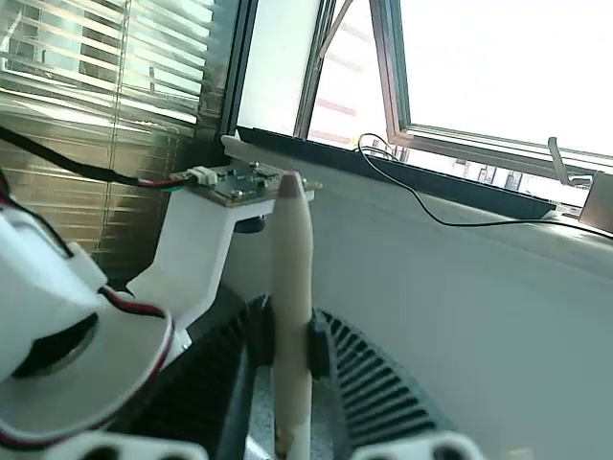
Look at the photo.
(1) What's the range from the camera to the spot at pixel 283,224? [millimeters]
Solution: 112 mm.
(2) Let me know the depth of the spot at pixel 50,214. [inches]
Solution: 23.9 in.
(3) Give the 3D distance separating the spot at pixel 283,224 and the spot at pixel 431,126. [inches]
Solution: 37.1 in.
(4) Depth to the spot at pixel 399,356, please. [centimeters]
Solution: 52.5 cm.
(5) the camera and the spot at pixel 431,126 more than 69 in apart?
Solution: No.
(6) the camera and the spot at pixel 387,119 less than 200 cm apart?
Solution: Yes.
